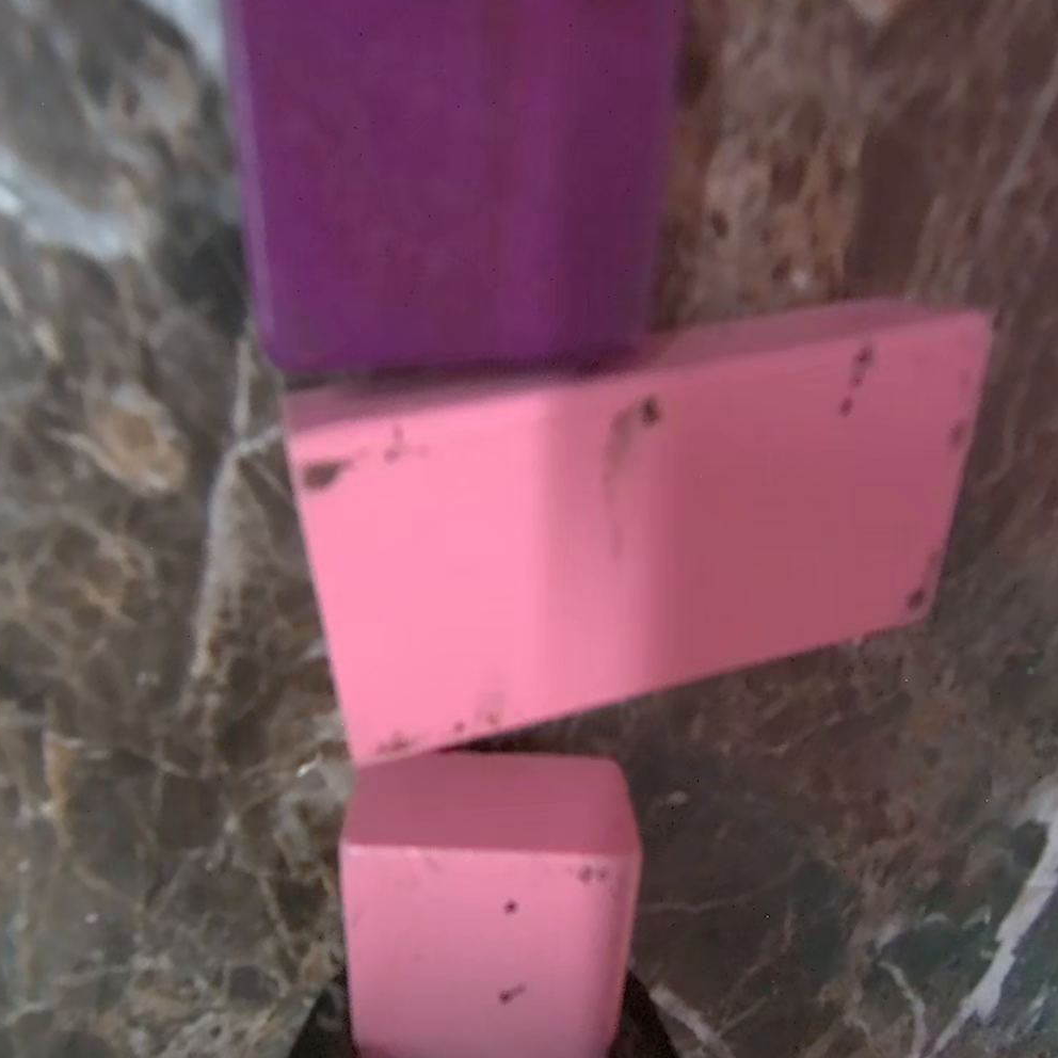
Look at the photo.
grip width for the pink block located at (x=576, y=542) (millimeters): 30
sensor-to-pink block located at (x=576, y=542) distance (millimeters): 60
